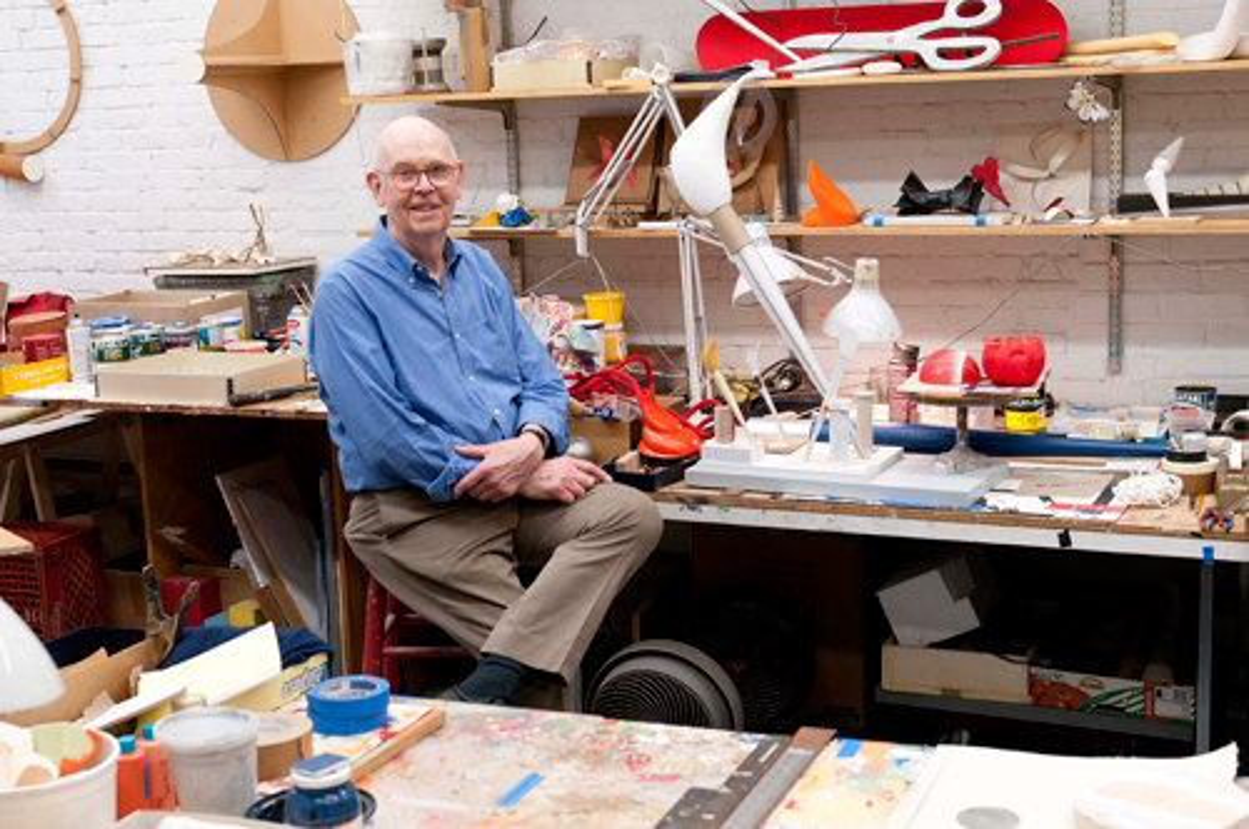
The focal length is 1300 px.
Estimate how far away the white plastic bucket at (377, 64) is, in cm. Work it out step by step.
Opposite edges: (344, 64), (412, 64)
Physical span parallel to the image plane ≈ 19.5 cm
Span in the image = 412 - 344 = 68 px
Depth = focal length × physical span / span in the image = 1300 × 19.5 / 68 = 372.8 cm
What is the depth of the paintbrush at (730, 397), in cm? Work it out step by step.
Opposite edges: (710, 341), (748, 441)
Physical span parallel to the image plane ≈ 23.8 cm
Span in the image = √((748 - 710)² + (441 - 341)²) = 107 px
Depth = focal length × physical span / span in the image = 1300 × 23.8 / 107 = 289.2 cm
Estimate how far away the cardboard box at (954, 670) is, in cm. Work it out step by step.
Opposite edges: (881, 663), (1029, 684)
Physical span parallel to the image plane ≈ 33.6 cm
Span in the image = √((1029 - 881)² + (684 - 663)²) = 149 px
Depth = focal length × physical span / span in the image = 1300 × 33.6 / 149 = 293.2 cm
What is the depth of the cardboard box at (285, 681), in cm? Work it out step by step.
Opposite edges: (232, 706), (326, 654)
Physical span parallel to the image plane ≈ 14.9 cm
Span in the image = √((326 - 232)² + (706 - 654)²) = 107 px
Depth = focal length × physical span / span in the image = 1300 × 14.9 / 107 = 181.0 cm
